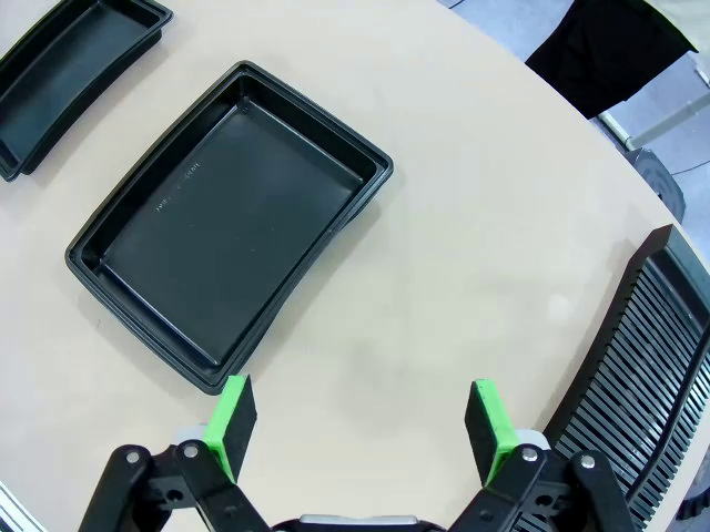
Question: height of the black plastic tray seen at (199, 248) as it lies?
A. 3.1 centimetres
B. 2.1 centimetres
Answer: A

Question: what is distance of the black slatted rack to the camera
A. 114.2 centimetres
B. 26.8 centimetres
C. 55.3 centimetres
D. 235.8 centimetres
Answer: B

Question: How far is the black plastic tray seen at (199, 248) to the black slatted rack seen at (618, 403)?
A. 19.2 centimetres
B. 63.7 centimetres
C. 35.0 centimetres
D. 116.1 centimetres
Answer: C

